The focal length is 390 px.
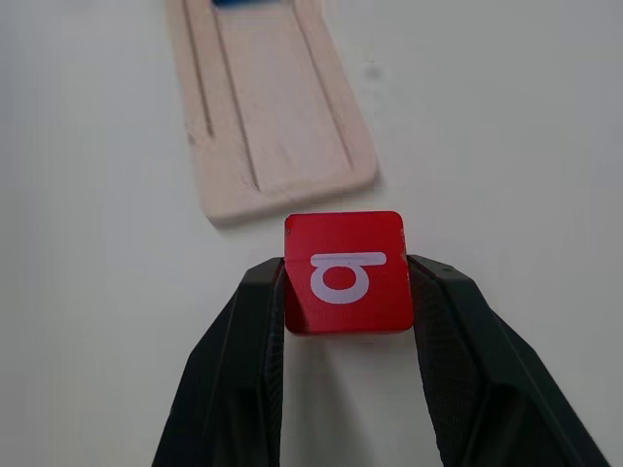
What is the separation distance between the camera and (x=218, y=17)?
0.14 meters

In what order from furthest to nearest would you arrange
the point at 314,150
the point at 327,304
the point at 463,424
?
1. the point at 314,150
2. the point at 327,304
3. the point at 463,424

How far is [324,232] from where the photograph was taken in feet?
0.32

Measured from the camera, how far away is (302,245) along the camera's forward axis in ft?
0.31

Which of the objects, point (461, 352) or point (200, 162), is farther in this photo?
point (200, 162)

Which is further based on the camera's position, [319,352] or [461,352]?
[319,352]

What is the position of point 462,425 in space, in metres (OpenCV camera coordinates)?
(0.027, 0.033, 0.065)

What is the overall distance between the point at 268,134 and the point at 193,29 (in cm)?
5.2

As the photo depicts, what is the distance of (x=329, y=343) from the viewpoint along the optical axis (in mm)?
107

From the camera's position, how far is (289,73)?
135 mm

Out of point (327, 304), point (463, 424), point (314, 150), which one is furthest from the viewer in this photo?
point (314, 150)

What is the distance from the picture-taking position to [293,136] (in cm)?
12.5

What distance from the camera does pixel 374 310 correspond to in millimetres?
89

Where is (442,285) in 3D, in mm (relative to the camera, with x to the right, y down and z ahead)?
(27, 10, 77)

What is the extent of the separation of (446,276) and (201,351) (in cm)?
5.1

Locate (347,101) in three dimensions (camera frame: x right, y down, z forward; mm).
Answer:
(14, -45, 130)

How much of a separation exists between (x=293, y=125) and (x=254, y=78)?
2.4 cm

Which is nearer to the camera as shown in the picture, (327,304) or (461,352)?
(461,352)

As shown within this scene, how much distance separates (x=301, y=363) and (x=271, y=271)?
0.03 meters

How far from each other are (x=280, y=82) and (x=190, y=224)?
5.9 centimetres

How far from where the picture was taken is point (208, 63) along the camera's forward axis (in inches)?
5.26

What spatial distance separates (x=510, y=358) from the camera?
61 mm

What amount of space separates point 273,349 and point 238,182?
0.06 m
